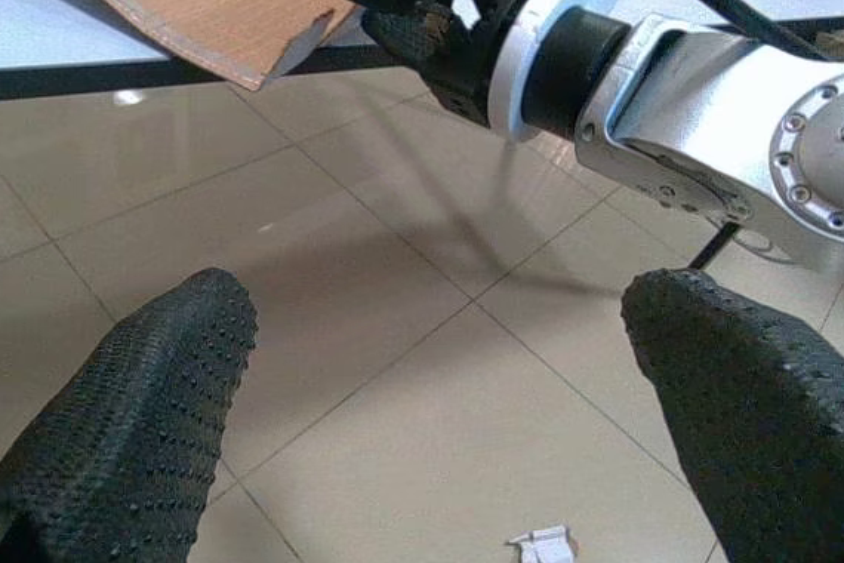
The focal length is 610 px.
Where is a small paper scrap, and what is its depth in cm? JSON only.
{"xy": [545, 553], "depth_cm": 79.5}
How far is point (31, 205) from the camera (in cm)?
95.7
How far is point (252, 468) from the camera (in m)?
0.800
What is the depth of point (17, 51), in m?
0.250
